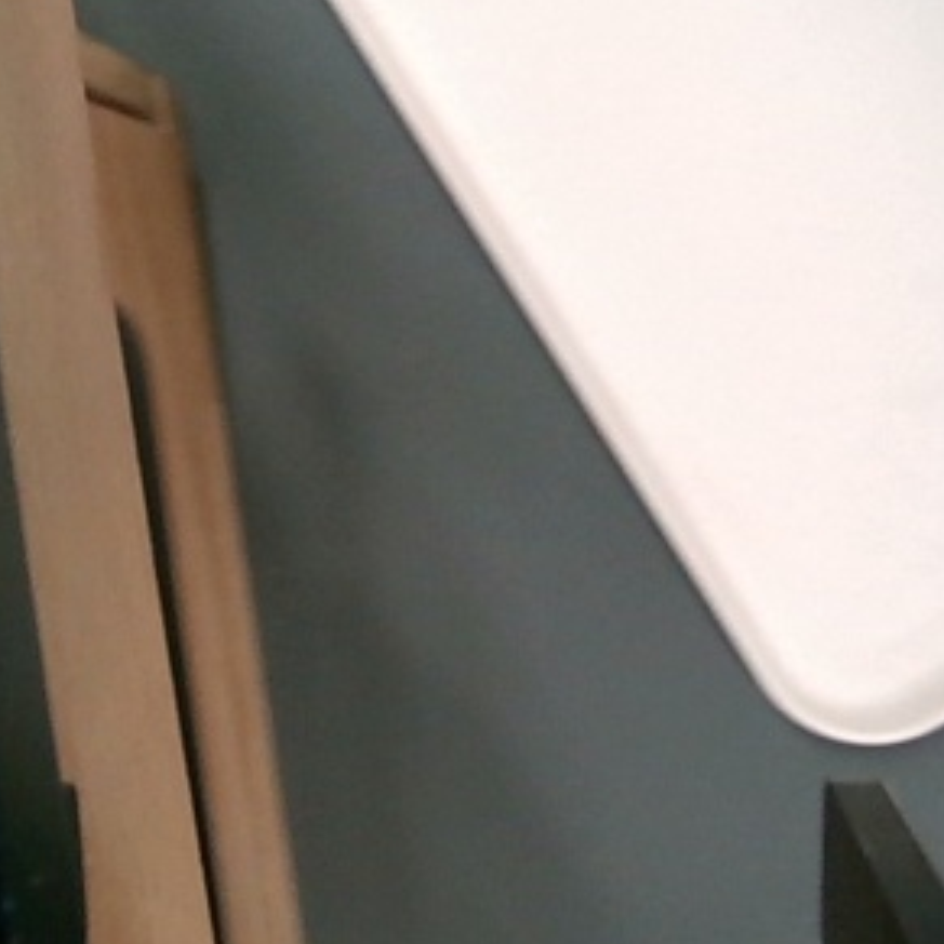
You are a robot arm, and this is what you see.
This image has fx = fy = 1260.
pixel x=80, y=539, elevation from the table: 0.18 m
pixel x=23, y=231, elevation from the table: 0.18 m
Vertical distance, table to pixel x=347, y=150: 0.00 m
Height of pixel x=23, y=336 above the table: 0.19 m
